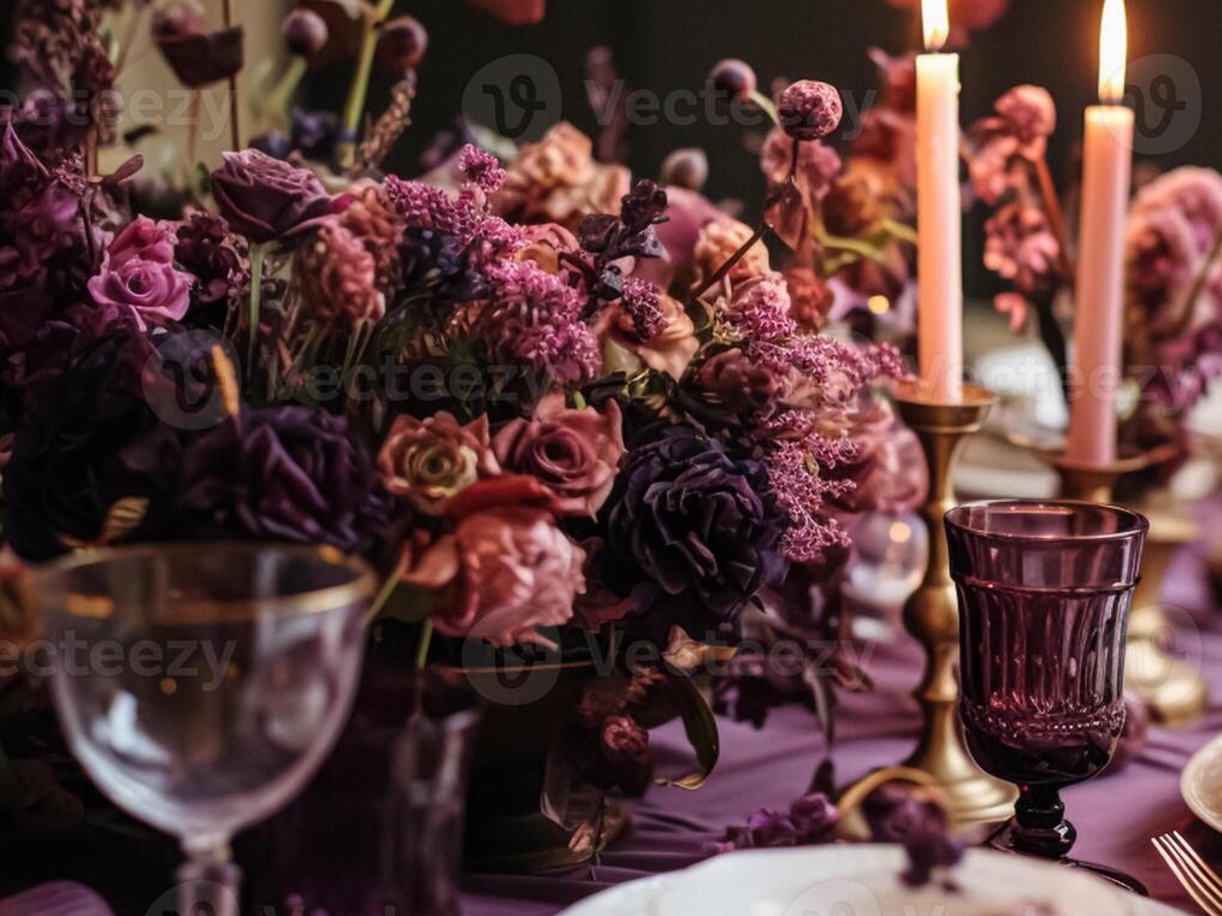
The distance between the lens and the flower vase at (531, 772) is 124.0 cm.
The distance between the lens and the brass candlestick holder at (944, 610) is 134.0 cm.
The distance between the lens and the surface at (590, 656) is 123.0 cm.
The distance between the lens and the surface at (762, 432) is 123.4 cm.
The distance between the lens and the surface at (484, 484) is 113.3 cm.
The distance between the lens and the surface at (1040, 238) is 153.5 cm.
